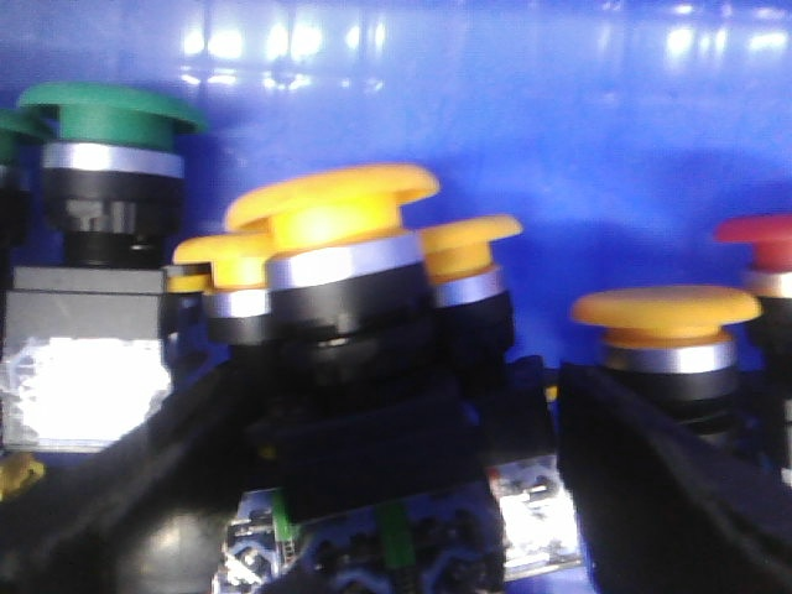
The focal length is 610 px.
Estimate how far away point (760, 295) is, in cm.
13.4
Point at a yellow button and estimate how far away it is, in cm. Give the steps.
Position in the image: (344, 204)
Opposite edges: (326, 172), (338, 243)
Apparent size = sqrt((338 - 326)**2 + (243 - 172)**2) = 72 px
Physical size ~ 1.2 cm
Depth = focal length * physical size / apparent size = 610 * 1.2 / 72 = 10.2 cm
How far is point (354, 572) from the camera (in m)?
0.10
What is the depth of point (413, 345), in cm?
10.0
